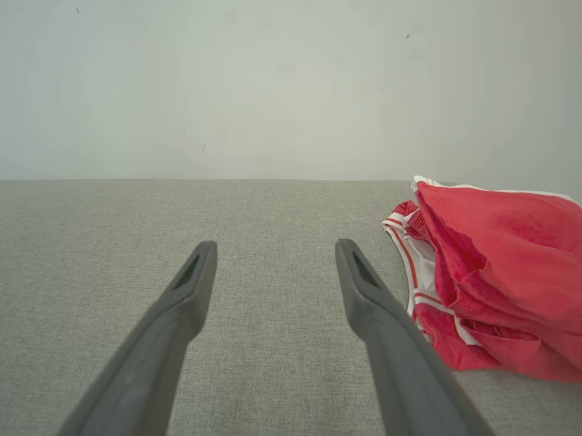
Operator: Quick one: the spot at pixel [197, 162] or the spot at pixel [327, 344], which is farther out from the camera?
Robot: The spot at pixel [197, 162].
Operator: At what distance from the camera does the spot at pixel [116, 130] appear? No need to be exact.
Robot: Approx. 605 millimetres.
Operator: Distance of the spot at pixel [116, 130] relative to the spot at pixel [227, 321]? No need to be exact.
Robot: Approx. 554 millimetres.
Operator: Find the distance between the spot at pixel [361, 42] and the camera. No need to be exact.
Robot: Approx. 540 millimetres.
Operator: What distance separates the spot at pixel [227, 321] from the camera? No need to be exact.
Robot: Approx. 221 millimetres.
